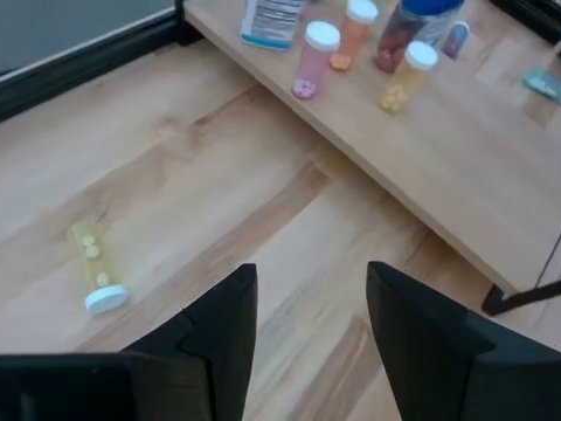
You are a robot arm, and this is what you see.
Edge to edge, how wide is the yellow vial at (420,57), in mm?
25 mm
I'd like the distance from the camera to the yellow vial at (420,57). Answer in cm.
30.0 cm
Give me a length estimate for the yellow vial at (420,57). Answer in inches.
2.5 in
